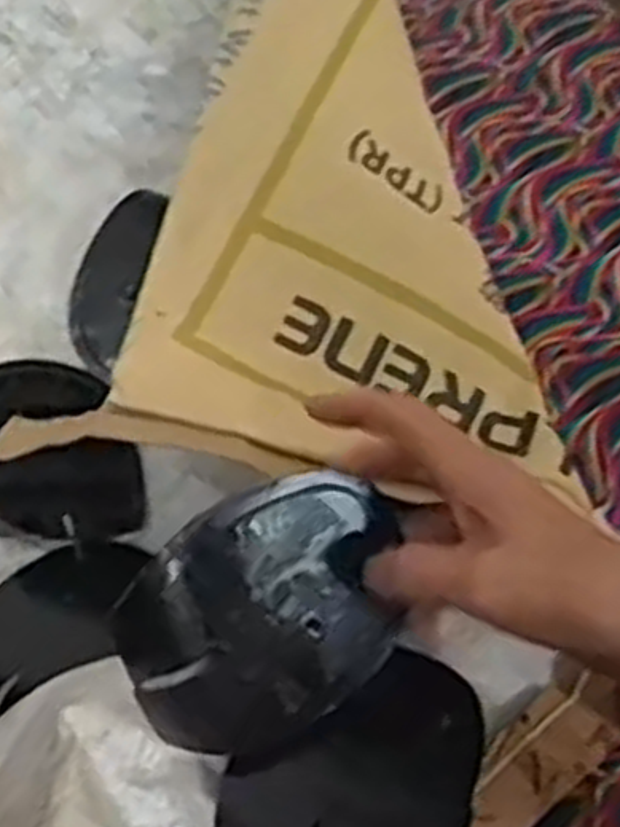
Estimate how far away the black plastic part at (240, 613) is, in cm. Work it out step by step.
Opposite edges: (114, 617), (405, 617)
Physical size ≈ 11.6 cm
Size in pixels = 405 - 114 = 291 px
Focal length ≈ 1190 px
Depth = focal length * physical size / size in pixels = 1190 * 11.6 / 291 = 47.4 cm
